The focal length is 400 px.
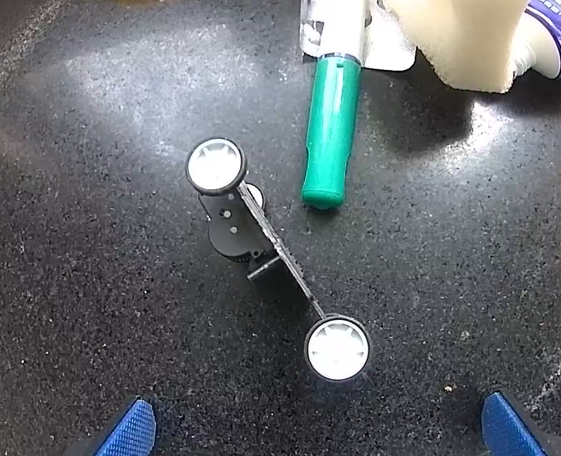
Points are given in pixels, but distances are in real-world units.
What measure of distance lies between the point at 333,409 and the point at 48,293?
119 millimetres

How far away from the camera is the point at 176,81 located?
6.05 inches

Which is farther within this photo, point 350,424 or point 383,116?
point 383,116

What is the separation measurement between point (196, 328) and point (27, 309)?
78 mm

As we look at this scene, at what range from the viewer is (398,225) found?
0.132 metres

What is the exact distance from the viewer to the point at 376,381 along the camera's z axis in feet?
0.397

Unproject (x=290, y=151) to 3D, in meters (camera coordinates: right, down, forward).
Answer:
(0.003, -0.028, 0.141)

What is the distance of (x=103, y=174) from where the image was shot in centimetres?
14.8

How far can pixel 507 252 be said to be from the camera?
0.126 meters

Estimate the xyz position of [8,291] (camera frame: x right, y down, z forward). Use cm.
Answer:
(-11.9, 2.2, 14.2)

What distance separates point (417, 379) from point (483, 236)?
5.5cm

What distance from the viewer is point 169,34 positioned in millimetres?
161

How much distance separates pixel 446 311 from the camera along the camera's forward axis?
0.124 m

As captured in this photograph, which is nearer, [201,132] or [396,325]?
[396,325]

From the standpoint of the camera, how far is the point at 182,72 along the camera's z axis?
0.154 meters

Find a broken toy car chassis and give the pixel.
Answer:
(270, 252)

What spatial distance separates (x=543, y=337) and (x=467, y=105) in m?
0.093

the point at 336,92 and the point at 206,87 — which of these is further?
the point at 206,87
